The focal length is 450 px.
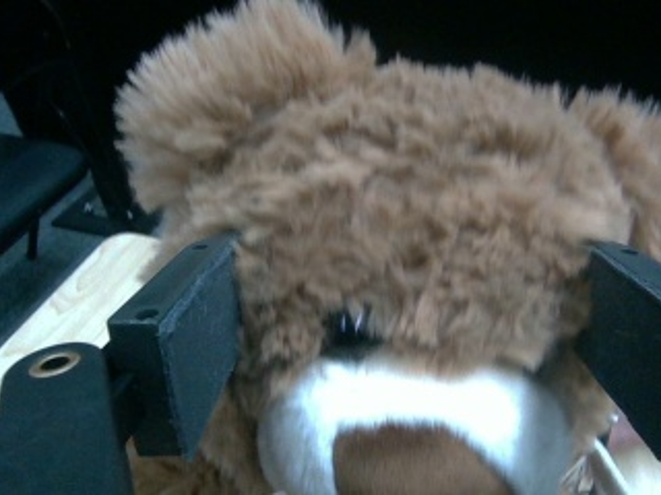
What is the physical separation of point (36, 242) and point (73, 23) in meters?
0.682

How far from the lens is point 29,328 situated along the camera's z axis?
1.400 ft

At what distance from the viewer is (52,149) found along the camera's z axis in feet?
3.173

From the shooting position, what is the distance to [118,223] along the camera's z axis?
4.654 feet

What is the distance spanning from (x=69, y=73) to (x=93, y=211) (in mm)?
580

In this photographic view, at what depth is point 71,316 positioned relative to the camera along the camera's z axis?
43.7 centimetres

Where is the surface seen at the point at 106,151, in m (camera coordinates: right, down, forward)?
(-0.574, -0.248, 1.200)

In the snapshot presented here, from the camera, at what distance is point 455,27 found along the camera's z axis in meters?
0.989

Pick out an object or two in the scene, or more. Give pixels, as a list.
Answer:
- teddy bear (414, 207)

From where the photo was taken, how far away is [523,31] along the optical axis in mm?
979

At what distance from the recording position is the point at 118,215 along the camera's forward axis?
137.3cm

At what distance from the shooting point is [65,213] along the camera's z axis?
1.472 meters

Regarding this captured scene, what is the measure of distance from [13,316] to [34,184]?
496 mm

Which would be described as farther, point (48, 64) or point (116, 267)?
point (48, 64)

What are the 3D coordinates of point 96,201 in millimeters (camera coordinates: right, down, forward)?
(-758, -151, 1518)

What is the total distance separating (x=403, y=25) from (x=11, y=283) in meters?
1.217

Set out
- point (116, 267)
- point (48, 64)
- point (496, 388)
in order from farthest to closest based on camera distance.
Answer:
1. point (48, 64)
2. point (116, 267)
3. point (496, 388)

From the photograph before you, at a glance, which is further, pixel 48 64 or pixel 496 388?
pixel 48 64
